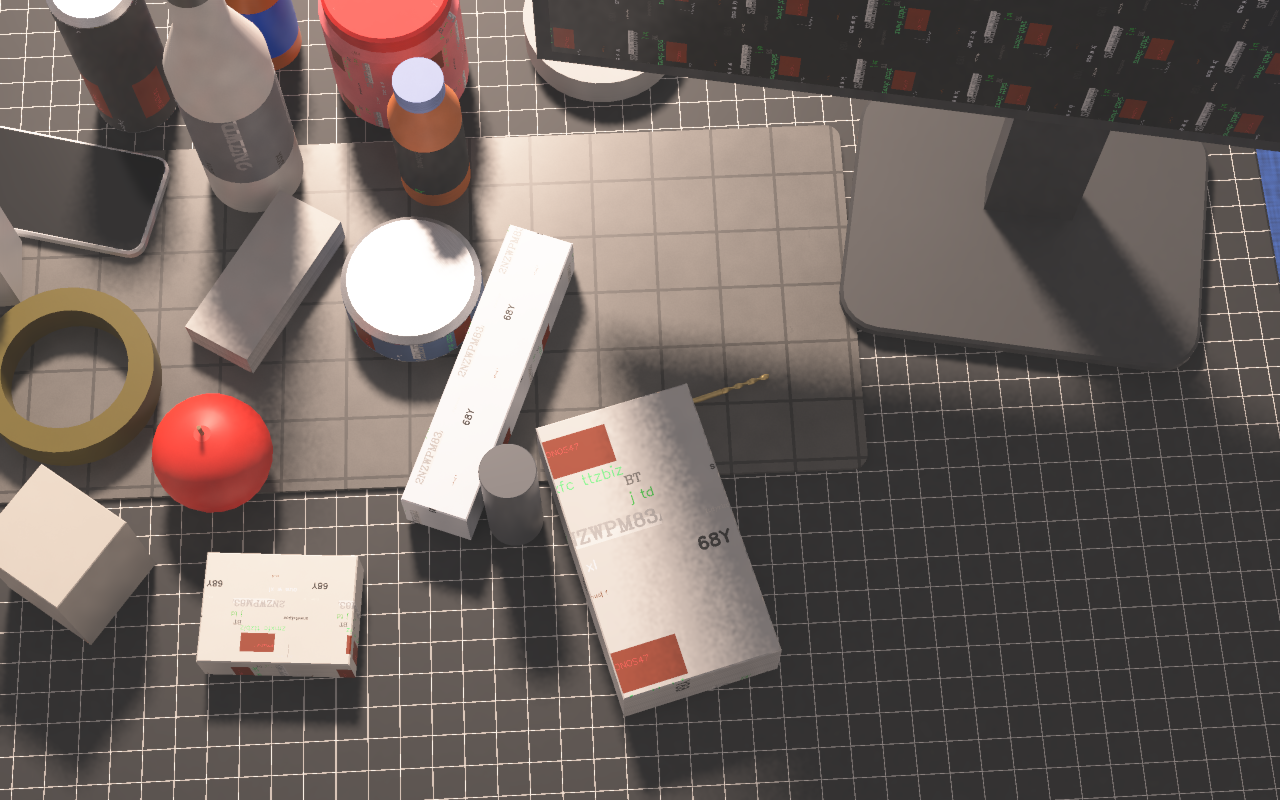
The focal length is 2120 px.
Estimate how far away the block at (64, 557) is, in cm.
118.4
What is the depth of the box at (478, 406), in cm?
129.1
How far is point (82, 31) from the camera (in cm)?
123.3
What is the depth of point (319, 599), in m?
1.208
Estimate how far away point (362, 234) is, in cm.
132.2
